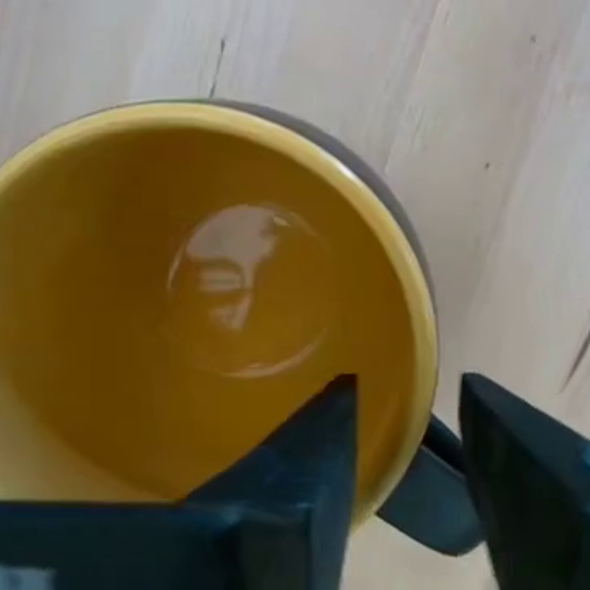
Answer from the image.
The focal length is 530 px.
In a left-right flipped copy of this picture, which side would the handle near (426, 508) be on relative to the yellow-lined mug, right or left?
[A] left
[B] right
[A]
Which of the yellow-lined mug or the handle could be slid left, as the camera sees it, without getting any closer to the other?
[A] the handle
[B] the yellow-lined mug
[B]
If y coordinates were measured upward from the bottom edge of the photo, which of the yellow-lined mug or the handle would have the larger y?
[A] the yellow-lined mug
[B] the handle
[A]
